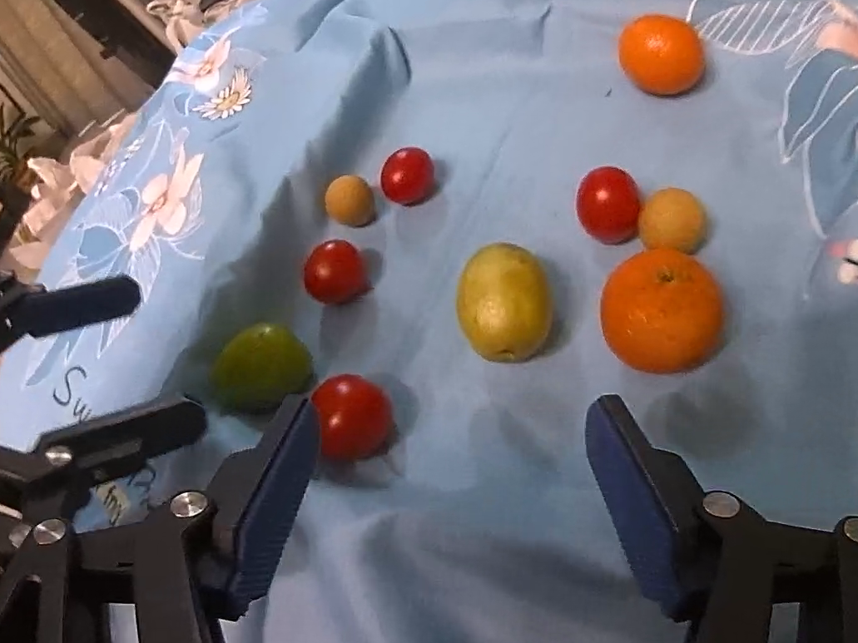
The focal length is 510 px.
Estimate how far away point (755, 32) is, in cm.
22.5
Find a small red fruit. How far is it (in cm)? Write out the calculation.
Location: (332, 272)
Edges: (304, 285), (363, 260)
Span in the image = √((363 - 304)² + (285 - 260)²) = 64 px
True span ≈ 2.8 cm
Distance = focal length · true span / span in the image = 510 · 2.8 / 64 = 22.3 cm
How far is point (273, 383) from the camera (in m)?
0.194
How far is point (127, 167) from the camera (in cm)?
39.7
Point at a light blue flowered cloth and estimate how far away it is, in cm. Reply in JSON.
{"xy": [457, 621], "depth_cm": 12.0}
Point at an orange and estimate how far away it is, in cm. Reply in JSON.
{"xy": [661, 305], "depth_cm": 14.7}
